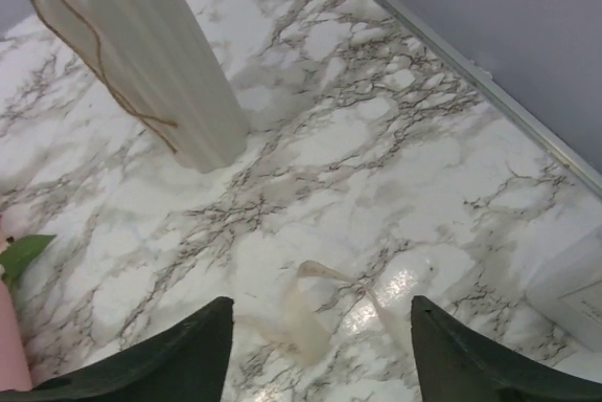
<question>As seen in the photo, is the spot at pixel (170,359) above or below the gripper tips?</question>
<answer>Below</answer>
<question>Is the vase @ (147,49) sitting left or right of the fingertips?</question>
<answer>Left</answer>
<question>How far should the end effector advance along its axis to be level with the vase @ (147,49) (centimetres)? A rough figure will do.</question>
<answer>18 cm</answer>
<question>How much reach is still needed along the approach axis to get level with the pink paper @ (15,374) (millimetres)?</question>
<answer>54 mm</answer>
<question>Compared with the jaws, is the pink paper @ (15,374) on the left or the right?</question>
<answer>Left</answer>
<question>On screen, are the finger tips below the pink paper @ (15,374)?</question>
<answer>No</answer>
